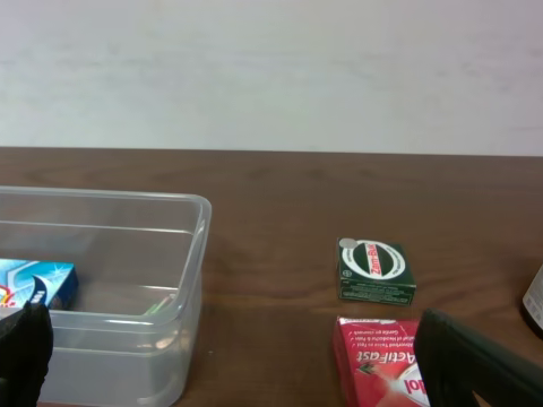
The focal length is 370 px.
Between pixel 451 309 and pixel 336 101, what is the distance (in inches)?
13.66

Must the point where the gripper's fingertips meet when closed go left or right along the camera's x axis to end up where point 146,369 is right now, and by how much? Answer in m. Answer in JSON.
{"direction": "left", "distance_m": 0.063}

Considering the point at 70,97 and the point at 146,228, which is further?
the point at 70,97

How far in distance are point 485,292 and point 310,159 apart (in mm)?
305

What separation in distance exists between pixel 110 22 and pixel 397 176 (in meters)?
0.466

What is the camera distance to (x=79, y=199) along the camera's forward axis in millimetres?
284

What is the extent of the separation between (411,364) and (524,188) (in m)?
0.410

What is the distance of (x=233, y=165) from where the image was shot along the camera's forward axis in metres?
0.556

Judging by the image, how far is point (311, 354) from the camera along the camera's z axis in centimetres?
28.6

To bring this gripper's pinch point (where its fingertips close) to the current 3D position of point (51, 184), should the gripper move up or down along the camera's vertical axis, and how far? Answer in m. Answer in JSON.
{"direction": "up", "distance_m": 0.061}

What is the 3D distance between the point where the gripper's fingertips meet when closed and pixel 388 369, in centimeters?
18.1

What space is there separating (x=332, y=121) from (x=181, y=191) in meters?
0.264

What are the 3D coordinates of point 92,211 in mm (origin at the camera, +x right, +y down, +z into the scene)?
(-148, 7, 289)

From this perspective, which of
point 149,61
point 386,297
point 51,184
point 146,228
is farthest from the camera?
point 149,61

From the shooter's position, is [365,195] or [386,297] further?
[365,195]

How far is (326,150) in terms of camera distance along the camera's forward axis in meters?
0.614

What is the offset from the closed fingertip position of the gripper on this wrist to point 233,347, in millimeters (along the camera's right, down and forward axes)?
(-20, 78, 190)

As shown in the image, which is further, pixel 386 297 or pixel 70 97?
pixel 70 97

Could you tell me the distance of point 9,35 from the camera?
49.2cm

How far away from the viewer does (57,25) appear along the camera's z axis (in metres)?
0.490

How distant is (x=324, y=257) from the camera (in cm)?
38.6

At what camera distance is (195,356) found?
0.274 metres

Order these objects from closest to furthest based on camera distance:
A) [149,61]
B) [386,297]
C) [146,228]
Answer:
[146,228], [386,297], [149,61]

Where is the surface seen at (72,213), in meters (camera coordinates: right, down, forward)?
(-0.165, 0.008, 0.289)

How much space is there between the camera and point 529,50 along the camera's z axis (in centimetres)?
55.2

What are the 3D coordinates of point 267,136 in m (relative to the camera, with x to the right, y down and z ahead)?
(-0.008, -0.108, 0.593)

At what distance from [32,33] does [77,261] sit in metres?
0.389
